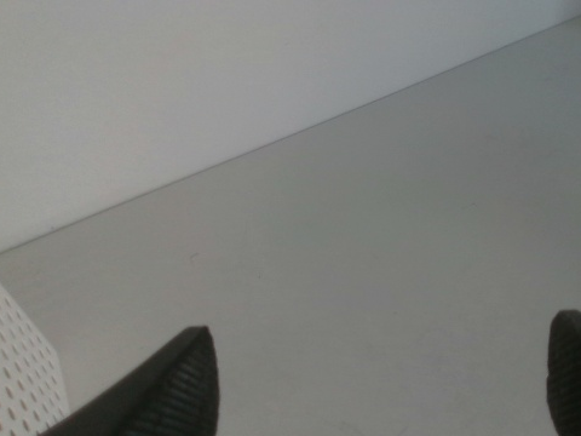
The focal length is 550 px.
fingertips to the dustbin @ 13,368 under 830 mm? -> Yes
